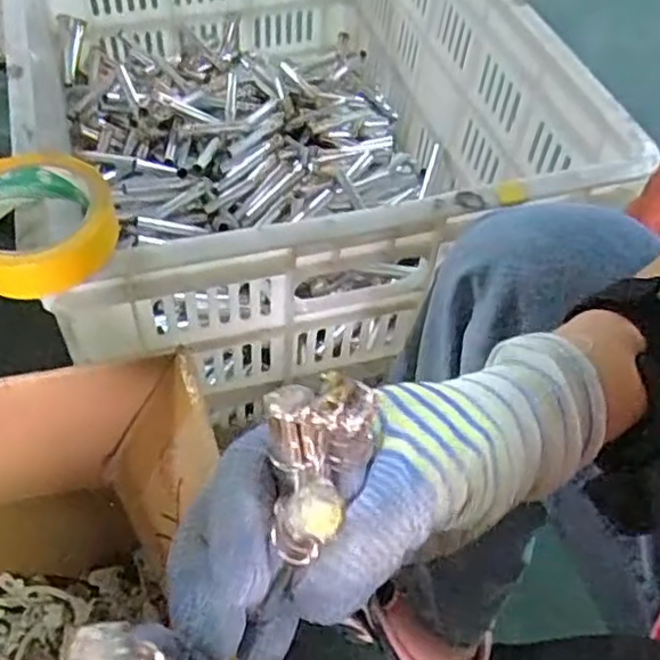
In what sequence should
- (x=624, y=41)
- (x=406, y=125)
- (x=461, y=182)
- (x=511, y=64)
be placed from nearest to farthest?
(x=511, y=64) → (x=461, y=182) → (x=406, y=125) → (x=624, y=41)

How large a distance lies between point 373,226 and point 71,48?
65.4 centimetres

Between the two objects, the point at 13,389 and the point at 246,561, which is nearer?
the point at 246,561

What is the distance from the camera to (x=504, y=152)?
73.7 cm

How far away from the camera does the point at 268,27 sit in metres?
1.05

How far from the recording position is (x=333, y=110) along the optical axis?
95.5 cm

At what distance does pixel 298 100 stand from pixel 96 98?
259mm

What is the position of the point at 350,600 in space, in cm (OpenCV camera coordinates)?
(0.6, 8.4, 22.9)

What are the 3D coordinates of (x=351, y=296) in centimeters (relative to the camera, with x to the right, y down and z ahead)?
(1.7, -2.7, 58.3)

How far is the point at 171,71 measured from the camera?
94.6 cm

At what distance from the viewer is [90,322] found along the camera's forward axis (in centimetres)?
51.1

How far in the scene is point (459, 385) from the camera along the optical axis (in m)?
0.28

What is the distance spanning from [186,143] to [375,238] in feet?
1.49

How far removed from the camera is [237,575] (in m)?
0.22

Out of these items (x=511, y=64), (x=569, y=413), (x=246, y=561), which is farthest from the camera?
(x=511, y=64)

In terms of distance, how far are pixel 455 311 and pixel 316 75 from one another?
0.67 metres

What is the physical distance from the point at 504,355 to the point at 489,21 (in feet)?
1.71

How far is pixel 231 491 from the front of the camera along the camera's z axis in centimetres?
23.0

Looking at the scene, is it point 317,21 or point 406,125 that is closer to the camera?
point 406,125

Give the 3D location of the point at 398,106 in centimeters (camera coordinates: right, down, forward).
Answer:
(8.8, -29.3, 95.6)

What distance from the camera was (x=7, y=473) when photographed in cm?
49.3

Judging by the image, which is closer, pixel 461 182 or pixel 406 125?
pixel 461 182

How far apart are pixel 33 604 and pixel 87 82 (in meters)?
0.67
